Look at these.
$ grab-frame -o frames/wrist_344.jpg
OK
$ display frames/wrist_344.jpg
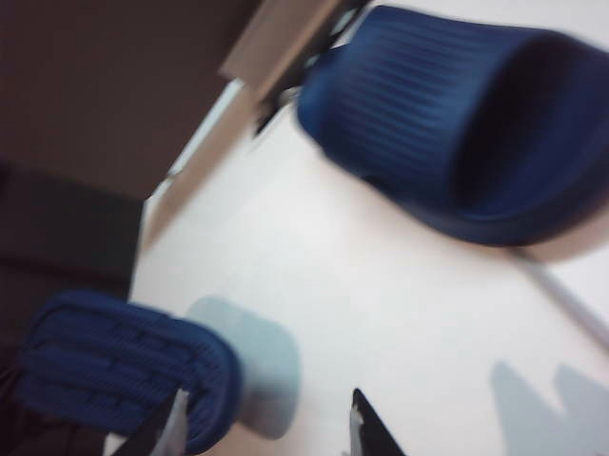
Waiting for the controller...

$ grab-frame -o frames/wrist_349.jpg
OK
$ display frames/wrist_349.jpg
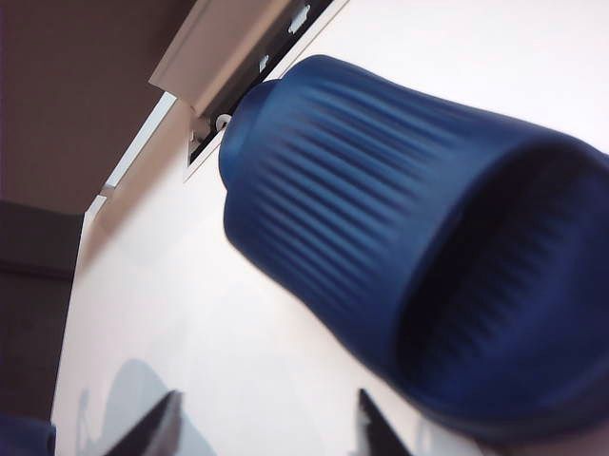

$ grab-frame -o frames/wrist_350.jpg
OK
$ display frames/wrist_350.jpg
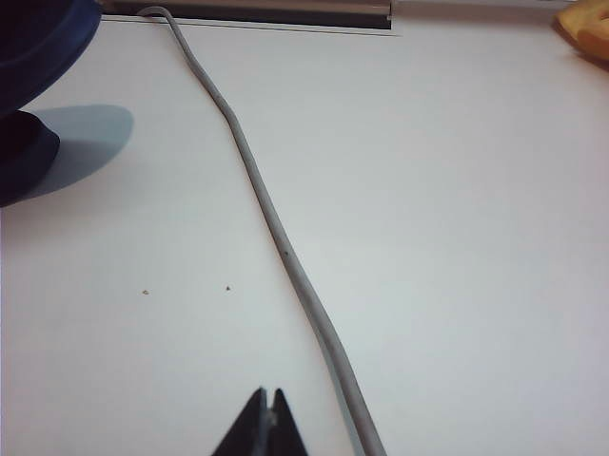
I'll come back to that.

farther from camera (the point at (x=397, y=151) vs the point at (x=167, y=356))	The point at (x=397, y=151)
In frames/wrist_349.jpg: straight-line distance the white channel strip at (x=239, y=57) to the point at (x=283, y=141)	32 centimetres
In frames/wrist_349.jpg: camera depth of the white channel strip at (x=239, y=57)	45 centimetres
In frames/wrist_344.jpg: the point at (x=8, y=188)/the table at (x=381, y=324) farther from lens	The point at (x=8, y=188)
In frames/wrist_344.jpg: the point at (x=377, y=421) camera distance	9 centimetres
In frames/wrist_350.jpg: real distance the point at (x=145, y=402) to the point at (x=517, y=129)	32 centimetres
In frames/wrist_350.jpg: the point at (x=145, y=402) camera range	19 centimetres
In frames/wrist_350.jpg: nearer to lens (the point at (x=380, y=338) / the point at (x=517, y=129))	The point at (x=380, y=338)
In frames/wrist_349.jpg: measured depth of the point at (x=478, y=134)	14 centimetres
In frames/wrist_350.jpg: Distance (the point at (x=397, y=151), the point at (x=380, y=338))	16 centimetres
